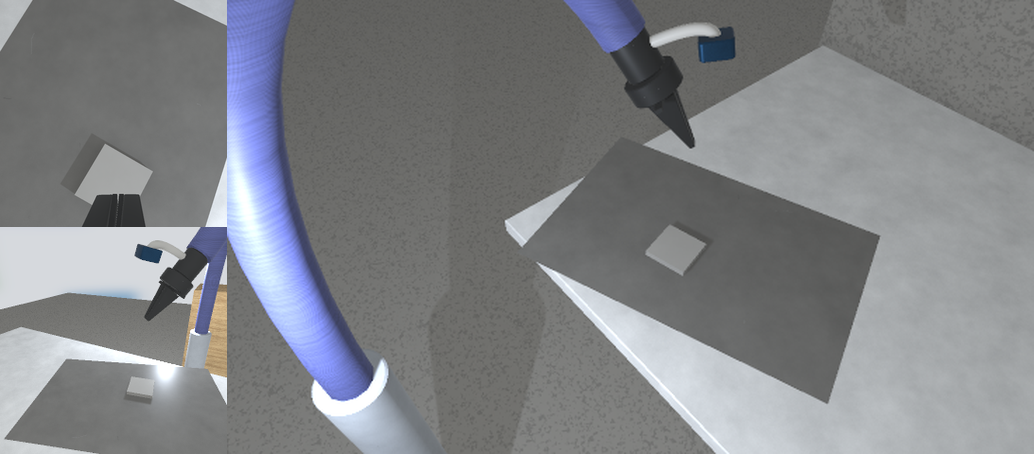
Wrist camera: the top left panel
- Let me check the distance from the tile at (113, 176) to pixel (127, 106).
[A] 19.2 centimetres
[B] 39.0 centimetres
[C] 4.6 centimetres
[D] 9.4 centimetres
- [D] 9.4 centimetres
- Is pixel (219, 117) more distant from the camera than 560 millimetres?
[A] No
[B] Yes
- [A] No
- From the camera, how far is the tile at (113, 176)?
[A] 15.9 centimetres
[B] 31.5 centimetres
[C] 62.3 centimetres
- [B] 31.5 centimetres
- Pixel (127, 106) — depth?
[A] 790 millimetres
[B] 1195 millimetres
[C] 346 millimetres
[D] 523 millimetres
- [C] 346 millimetres
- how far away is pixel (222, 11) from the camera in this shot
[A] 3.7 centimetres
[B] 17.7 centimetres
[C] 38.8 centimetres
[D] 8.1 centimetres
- [C] 38.8 centimetres
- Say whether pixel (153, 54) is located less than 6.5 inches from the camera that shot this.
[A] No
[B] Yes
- [A] No
